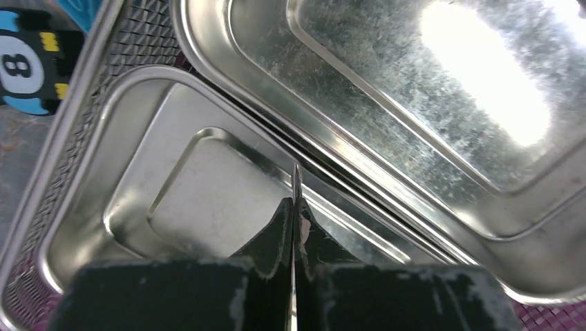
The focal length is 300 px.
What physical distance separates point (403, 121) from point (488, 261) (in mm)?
97

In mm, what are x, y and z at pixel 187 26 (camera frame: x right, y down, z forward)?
(-43, -55, 117)

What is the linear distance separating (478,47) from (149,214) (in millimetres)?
225

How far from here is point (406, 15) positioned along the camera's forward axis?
14.6cm

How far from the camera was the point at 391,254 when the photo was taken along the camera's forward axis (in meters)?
0.21

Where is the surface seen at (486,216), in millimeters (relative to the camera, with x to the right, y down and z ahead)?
(122, 33, 191)

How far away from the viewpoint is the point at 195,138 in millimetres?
183

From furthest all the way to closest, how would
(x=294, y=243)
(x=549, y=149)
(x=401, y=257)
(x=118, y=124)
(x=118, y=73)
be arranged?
(x=401, y=257) > (x=549, y=149) > (x=118, y=124) > (x=118, y=73) > (x=294, y=243)

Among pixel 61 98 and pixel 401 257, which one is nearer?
pixel 61 98

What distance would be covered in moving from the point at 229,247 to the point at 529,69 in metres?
0.21

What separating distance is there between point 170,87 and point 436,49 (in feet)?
0.48

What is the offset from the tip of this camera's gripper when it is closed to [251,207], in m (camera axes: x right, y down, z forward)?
(-0.029, 0.009, 0.051)

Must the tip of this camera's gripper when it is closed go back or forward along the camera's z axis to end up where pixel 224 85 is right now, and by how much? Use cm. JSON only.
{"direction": "back", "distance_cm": 2.6}

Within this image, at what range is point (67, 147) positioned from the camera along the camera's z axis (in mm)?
124

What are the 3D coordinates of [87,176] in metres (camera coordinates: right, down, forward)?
(-0.105, 0.005, 0.147)

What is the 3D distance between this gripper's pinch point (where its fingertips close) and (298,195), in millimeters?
12

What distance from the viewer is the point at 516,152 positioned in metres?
0.17

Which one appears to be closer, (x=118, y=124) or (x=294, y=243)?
(x=294, y=243)

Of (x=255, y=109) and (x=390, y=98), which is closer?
(x=255, y=109)

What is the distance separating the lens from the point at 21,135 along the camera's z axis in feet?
0.62

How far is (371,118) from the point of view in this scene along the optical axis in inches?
6.74

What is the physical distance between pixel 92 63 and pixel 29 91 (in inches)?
3.51

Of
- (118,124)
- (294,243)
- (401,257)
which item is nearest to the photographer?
(294,243)

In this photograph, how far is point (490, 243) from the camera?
0.642 ft

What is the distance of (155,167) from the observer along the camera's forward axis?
0.632 feet

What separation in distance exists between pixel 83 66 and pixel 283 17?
93 millimetres

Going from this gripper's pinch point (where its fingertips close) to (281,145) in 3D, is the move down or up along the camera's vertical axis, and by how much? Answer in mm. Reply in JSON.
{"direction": "up", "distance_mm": 28}
